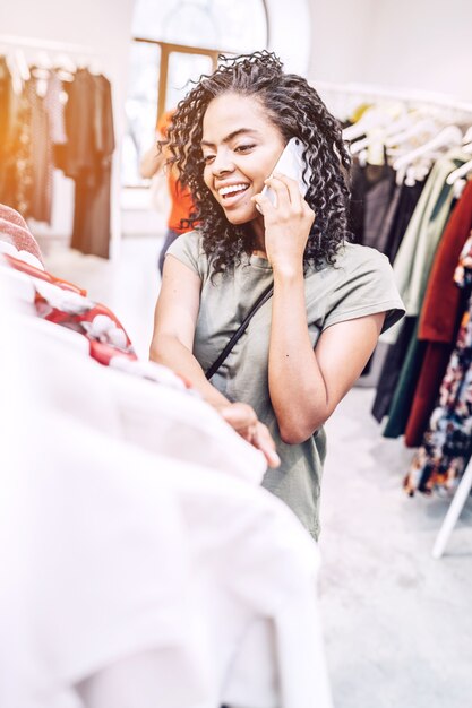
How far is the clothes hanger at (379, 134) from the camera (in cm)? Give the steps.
Endpoints: (348, 146), (412, 122)
Actual size ~ 27.8 cm
Size in pixels = sqrt((412 - 348)**2 + (146 - 122)**2) = 68 px
Focal length ~ 610 px
Depth = focal length * actual size / size in pixels = 610 * 27.8 / 68 = 249.4 cm
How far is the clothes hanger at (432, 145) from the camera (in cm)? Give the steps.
Endpoints: (393, 163), (461, 134)
Actual size ~ 28.3 cm
Size in pixels = sqrt((461 - 393)**2 + (163 - 134)**2) = 74 px
Depth = focal length * actual size / size in pixels = 610 * 28.3 / 74 = 233.3 cm
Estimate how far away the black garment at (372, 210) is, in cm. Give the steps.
Endpoints: (375, 165), (370, 246)
Actual size ~ 33.3 cm
Size in pixels = sqrt((375 - 370)**2 + (246 - 165)**2) = 81 px
Depth = focal length * actual size / size in pixels = 610 * 33.3 / 81 = 250.8 cm
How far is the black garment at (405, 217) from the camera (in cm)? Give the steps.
Endpoints: (425, 180), (391, 264)
Actual size ~ 36.4 cm
Size in pixels = sqrt((425 - 391)**2 + (264 - 180)**2) = 91 px
Depth = focal length * actual size / size in pixels = 610 * 36.4 / 91 = 244.0 cm
